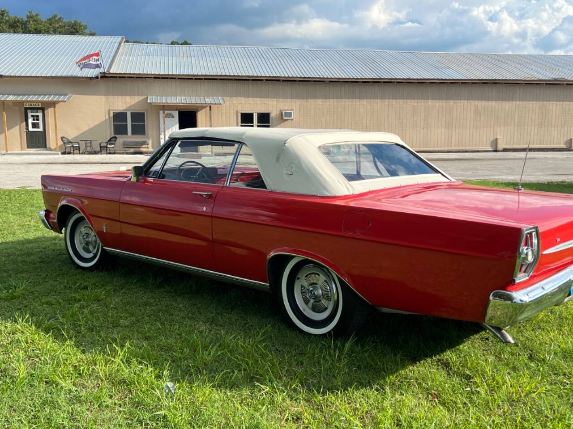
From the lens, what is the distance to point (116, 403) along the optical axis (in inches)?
112

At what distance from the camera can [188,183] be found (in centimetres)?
434

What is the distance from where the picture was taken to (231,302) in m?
4.42

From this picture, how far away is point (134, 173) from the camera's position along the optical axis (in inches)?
186

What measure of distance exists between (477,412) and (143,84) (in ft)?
86.4

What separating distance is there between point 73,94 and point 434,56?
22.1 m

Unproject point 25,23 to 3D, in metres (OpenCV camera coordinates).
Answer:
(-31.97, -23.41, 64.50)

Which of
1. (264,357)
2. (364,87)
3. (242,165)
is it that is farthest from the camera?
(364,87)

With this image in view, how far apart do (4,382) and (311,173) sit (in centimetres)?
227

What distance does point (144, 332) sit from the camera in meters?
3.80

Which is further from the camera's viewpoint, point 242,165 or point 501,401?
point 242,165

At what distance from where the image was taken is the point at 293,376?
3.12 metres

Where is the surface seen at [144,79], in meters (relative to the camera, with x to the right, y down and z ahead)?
(-7.15, -6.81, 26.53)

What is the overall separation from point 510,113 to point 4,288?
1191 inches

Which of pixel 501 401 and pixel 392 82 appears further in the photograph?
pixel 392 82

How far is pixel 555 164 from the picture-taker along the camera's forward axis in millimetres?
19844

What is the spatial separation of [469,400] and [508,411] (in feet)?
0.64

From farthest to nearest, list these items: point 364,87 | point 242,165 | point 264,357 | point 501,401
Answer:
point 364,87 → point 242,165 → point 264,357 → point 501,401

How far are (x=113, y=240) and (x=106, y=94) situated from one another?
23539 millimetres

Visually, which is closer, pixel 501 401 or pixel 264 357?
pixel 501 401

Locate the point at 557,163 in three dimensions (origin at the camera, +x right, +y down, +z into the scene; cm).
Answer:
(1061, -201, 2059)

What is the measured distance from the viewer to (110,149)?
26.2 meters

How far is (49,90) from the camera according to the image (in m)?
26.0
